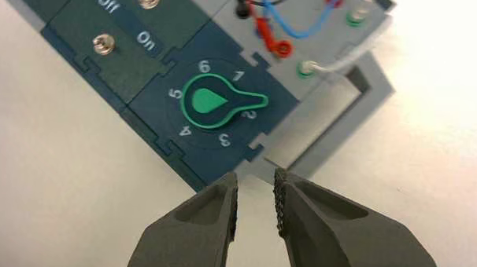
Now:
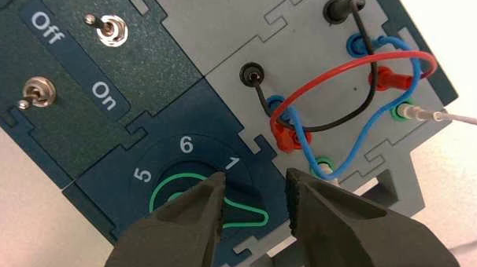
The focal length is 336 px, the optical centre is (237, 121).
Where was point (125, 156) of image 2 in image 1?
[162, 81]
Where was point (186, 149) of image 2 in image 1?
[205, 70]
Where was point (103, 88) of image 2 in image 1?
[145, 35]
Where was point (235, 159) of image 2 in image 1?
[240, 73]
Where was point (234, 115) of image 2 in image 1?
[235, 41]
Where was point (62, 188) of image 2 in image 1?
[119, 112]
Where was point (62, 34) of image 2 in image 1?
[117, 5]
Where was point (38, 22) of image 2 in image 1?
[103, 0]
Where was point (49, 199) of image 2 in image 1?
[106, 167]
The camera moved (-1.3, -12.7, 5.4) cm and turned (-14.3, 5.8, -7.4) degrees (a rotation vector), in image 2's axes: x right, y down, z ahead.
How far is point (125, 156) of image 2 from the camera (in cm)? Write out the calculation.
In image 1: (162, 81)
Lens distortion: small
Without the rotation = (162, 81) rotated by (14.3, -5.8, 7.4) degrees = (131, -24)
Shift in y = -24 − 156 = -180 px
Pixels from centre = -24 − 121 = -145 px
Depth = (focal length × move down − pixels from centre × move ahead) / shift = (336 × (-12.7) − (-145) × 5.4) / (-180) = (-4267.2 − (-783)) / (-180) = -3484.2 / (-180) = 19.4 cm
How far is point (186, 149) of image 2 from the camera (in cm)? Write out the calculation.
In image 1: (205, 70)
Lens distortion: small
Without the rotation = (205, 70) rotated by (14.3, -5.8, 7.4) degrees = (180, -29)
Shift in y = -29 − 149 = -178 px
Pixels from centre = -29 − 121 = -150 px
Depth = (focal length × move down − pixels from centre × move ahead) / shift = (336 × (-12.7) − (-150) × 5.4) / (-178) = (-4267.2 − (-810)) / (-178) = -3457.2 / (-178) = 19.4 cm
